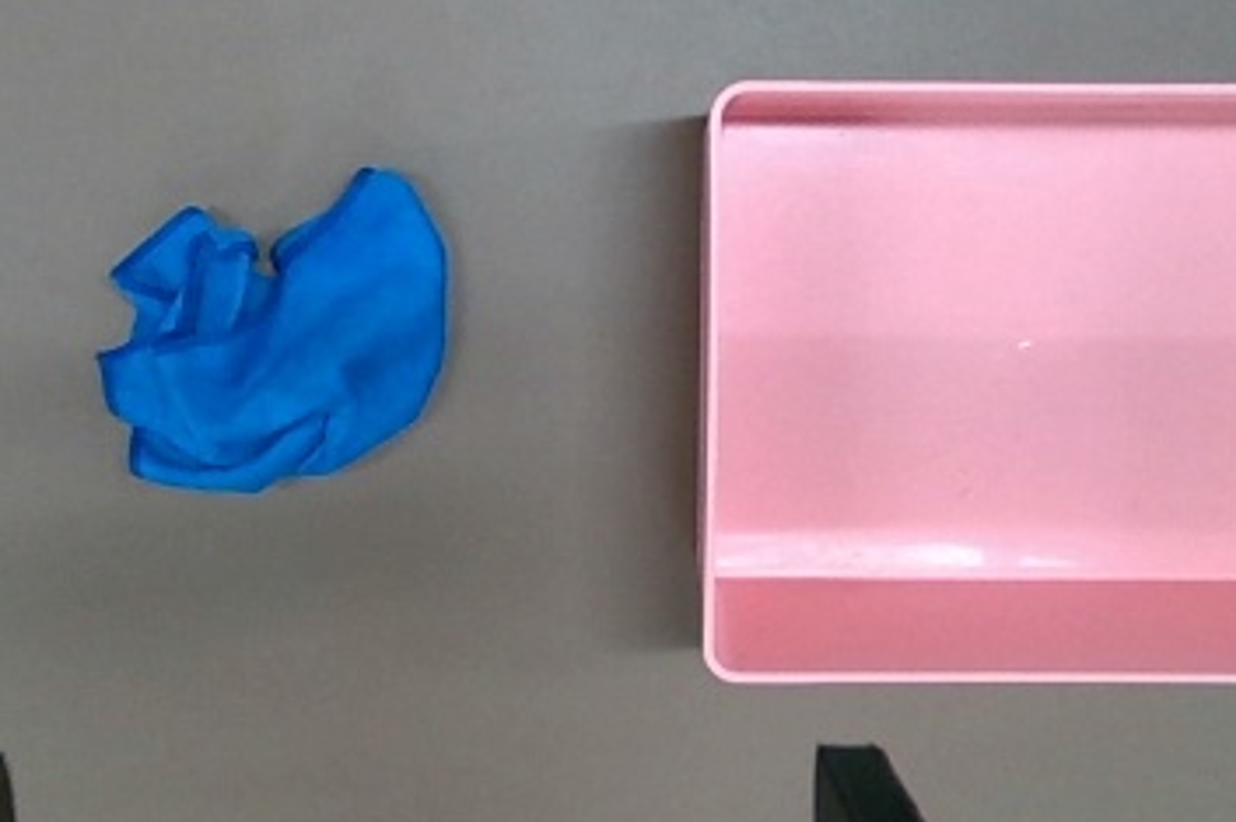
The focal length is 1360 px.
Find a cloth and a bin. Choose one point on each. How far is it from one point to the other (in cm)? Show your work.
Cloth: at (281, 337), depth ~ 61.3 cm
Bin: at (1111, 383), depth ~ 62.6 cm
Gap in the image plane ~ 38.3 cm
Depth gap = 62.6 - 61.3 = 1.3 cm
Straight-line distance = sqrt(gap in the image plane**2 + depth gap**2) = sqrt(38.3**2 + 1.3**2) = 38.3 cm
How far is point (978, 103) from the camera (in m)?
0.571
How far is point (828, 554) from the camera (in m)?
0.640
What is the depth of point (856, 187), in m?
0.619
